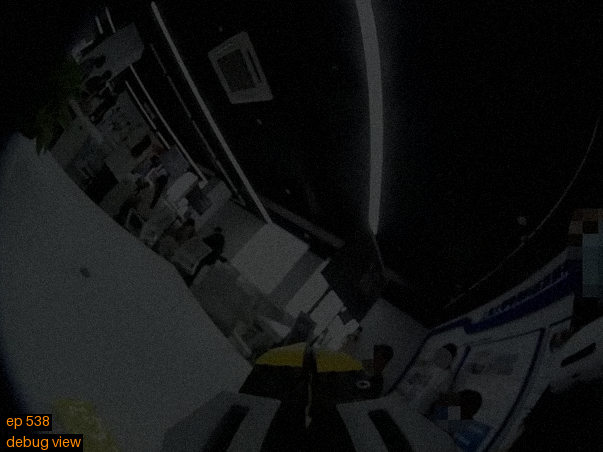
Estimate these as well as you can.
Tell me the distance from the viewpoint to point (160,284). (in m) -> 0.72 m
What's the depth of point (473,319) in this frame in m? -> 1.92 m
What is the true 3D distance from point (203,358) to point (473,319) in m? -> 3.18 m
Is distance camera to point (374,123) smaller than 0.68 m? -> No
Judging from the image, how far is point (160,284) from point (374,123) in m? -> 1.80 m
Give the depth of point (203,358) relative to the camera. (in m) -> 0.50 m
